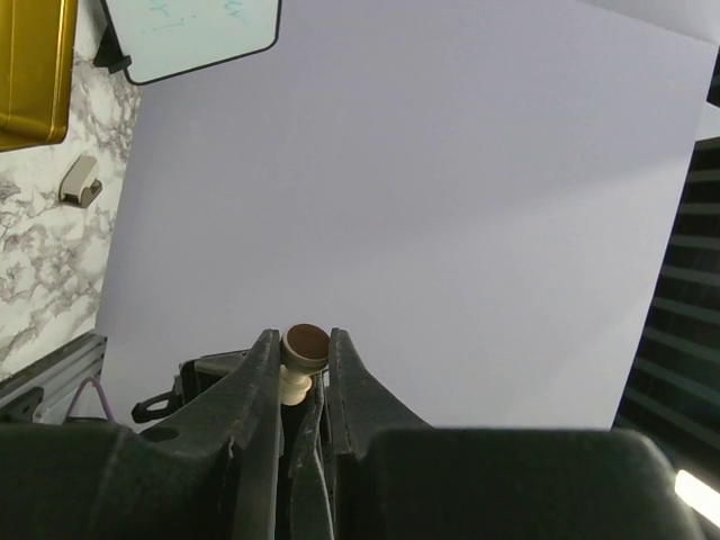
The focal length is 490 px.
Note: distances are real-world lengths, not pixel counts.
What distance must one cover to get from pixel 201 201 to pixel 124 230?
0.447 feet

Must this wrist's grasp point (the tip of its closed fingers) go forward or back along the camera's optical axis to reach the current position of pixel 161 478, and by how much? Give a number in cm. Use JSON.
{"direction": "back", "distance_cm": 10.4}

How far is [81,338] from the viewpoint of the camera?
0.732 metres

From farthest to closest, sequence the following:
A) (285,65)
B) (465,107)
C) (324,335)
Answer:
(465,107), (285,65), (324,335)

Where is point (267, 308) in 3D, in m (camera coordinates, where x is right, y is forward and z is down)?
(-0.163, 0.840, 0.068)

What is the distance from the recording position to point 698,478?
2.463m

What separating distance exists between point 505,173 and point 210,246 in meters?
0.528

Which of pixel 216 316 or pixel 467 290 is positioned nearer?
pixel 216 316

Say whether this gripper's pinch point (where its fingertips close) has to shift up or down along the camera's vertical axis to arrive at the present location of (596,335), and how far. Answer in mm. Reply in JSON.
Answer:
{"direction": "down", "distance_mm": 101}

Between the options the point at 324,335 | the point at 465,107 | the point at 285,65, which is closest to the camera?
the point at 324,335

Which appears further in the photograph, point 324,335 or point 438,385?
point 438,385

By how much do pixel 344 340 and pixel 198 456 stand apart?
84mm

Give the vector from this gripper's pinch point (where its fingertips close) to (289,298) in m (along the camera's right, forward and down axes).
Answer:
(-0.107, 0.696, 0.029)

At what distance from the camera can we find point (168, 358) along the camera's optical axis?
0.821 meters

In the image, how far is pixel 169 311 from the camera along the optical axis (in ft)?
2.664

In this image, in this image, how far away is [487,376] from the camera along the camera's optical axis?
911mm

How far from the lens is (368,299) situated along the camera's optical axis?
0.866 m

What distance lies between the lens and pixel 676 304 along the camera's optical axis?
8.665 ft

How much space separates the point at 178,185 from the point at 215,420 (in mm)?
785

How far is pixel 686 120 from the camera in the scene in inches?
35.34

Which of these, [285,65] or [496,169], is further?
[496,169]

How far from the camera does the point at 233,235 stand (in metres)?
0.816

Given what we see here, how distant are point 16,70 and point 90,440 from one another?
482mm

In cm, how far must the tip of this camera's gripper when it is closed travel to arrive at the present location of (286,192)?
70.1

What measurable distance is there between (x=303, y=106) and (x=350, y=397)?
0.788 meters

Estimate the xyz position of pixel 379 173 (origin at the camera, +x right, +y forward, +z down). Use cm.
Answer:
(3.2, 84.7, -16.6)

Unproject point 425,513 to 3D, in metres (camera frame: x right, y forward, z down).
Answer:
(0.004, 0.031, 0.015)
